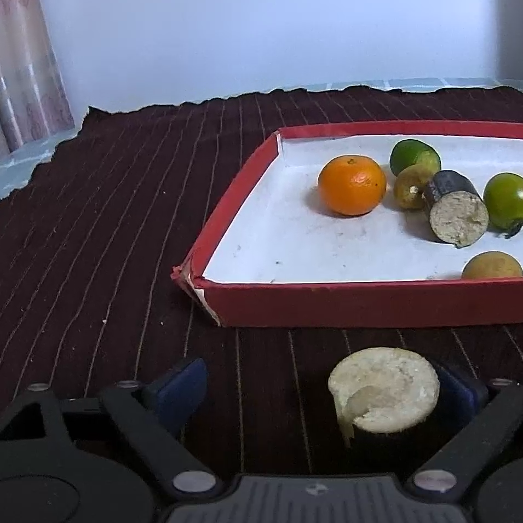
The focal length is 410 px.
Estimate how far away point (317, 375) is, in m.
0.163
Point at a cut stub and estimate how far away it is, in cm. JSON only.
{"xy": [455, 208], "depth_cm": 21.1}
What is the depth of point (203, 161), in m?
0.367
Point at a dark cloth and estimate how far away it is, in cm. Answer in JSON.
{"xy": [65, 292], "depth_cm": 22.6}
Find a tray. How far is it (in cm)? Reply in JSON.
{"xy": [269, 260], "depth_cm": 22.7}
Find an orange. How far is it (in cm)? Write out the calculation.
Position in the image: (351, 183)
Edge pixels: (317, 185), (386, 185)
Apparent span = 386 − 317 = 69 px
True span ≈ 4.2 cm
Distance = focal length × true span / apparent span = 410 × 4.2 / 69 = 25.0 cm
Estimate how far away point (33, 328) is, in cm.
19.9
